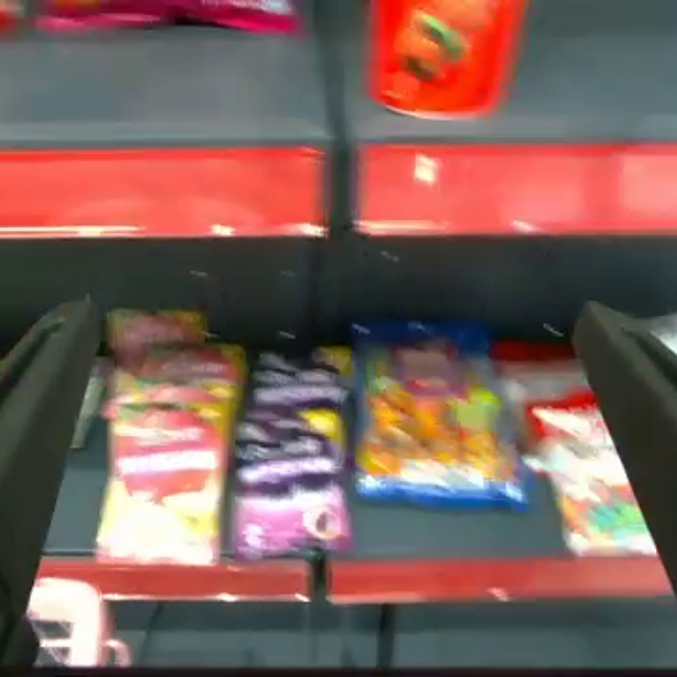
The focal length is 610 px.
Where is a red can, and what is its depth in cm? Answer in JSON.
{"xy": [448, 53], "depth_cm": 27.3}
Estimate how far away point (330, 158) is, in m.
0.279
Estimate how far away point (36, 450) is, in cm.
9.1
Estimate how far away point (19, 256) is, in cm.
66.8
